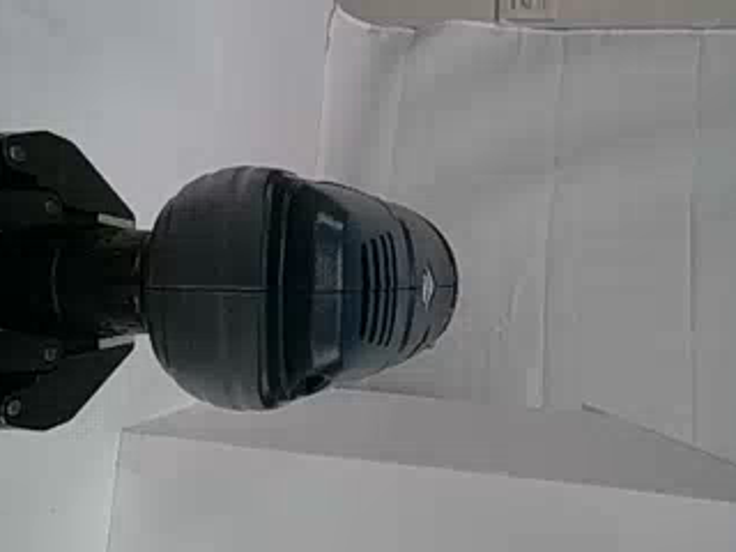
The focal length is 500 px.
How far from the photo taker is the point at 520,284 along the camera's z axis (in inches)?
33.58

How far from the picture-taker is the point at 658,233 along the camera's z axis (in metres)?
0.854

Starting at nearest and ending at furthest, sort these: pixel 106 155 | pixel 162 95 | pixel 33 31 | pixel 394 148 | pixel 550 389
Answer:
pixel 33 31 < pixel 106 155 < pixel 162 95 < pixel 550 389 < pixel 394 148

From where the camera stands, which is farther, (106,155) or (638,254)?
(638,254)

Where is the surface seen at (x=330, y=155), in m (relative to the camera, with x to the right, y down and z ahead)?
(-0.070, -0.218, 0.894)

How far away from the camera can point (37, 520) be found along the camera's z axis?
22.2cm

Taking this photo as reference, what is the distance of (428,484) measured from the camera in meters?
0.273

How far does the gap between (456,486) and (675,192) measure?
0.792 meters

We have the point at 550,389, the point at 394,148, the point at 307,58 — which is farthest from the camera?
the point at 394,148

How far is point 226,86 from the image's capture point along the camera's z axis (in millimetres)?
427

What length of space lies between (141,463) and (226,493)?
55mm

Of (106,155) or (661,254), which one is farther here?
(661,254)

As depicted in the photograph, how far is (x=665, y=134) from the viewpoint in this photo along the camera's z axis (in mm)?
877

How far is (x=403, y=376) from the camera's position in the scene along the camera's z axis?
0.841 m

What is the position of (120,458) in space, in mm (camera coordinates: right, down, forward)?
(-149, 110, 287)

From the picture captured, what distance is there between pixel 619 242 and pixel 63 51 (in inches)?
33.38

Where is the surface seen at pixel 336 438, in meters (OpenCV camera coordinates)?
(-0.021, 0.107, 0.325)

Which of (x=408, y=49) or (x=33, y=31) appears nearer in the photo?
(x=33, y=31)

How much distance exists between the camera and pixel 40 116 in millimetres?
207

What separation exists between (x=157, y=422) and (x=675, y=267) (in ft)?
2.743

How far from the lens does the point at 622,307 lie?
0.841 meters

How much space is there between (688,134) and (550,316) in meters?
0.390

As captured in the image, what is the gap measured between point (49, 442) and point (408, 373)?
0.657 metres
